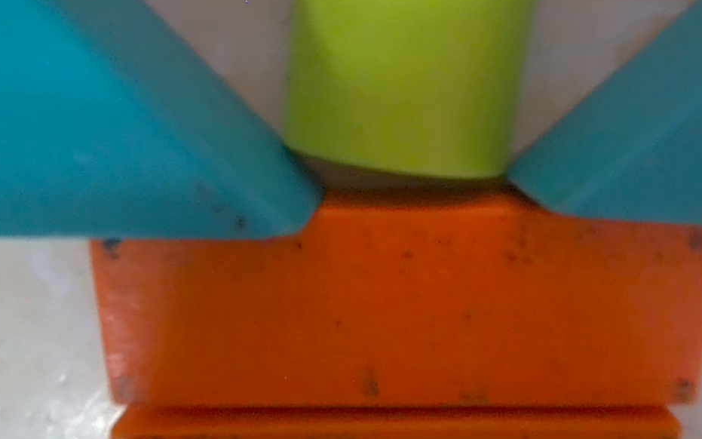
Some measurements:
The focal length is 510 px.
the orange block at (404, 311) depth (from camera): 0.07 m
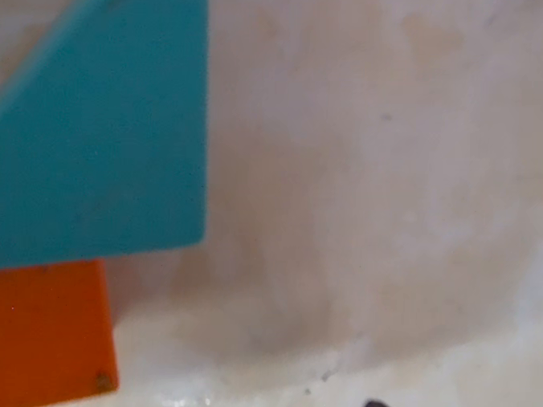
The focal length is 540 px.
pixel (205, 261) depth (from camera): 0.10 m
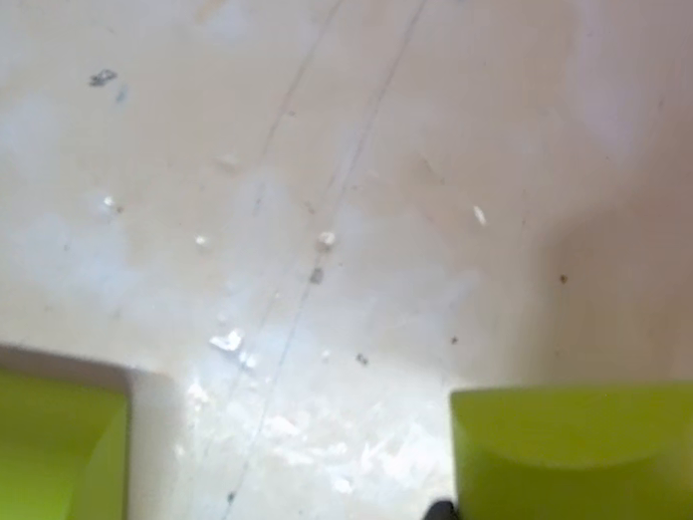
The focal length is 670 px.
the lime-green block at (577, 451) depth (from camera): 0.09 m
